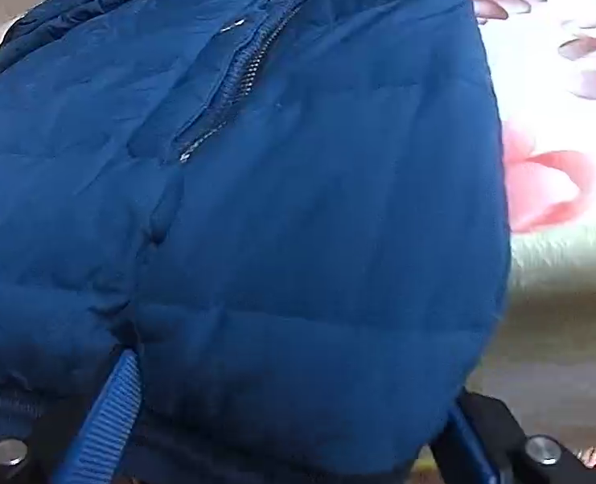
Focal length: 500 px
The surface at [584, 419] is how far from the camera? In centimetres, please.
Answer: 9.3 cm
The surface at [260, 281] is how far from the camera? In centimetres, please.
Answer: 9.9 cm
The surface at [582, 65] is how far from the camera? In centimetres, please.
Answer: 11.3 cm
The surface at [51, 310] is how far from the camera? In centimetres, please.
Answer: 12.2 cm
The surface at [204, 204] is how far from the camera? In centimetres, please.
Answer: 11.5 cm
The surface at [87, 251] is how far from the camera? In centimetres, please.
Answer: 12.4 cm
